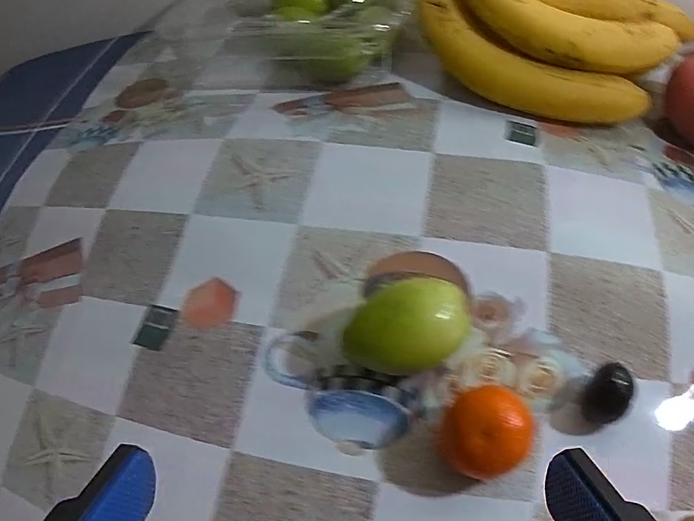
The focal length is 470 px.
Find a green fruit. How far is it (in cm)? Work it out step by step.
Pixel: (413, 322)
Edge pixels: (342, 344), (467, 311)
Size in pixels = √((467 − 342)² + (344 − 311)²) = 129 px
Physical size ≈ 5.4 cm
Distance from the camera = focal length × physical size / size in pixels = 470 × 5.4 / 129 = 19.7 cm
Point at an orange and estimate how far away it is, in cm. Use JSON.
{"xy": [489, 422], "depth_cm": 16.5}
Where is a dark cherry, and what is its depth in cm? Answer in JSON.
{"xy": [609, 392], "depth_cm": 17.3}
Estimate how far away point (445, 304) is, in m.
0.189
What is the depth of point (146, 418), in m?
0.214
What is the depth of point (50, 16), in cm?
41.2
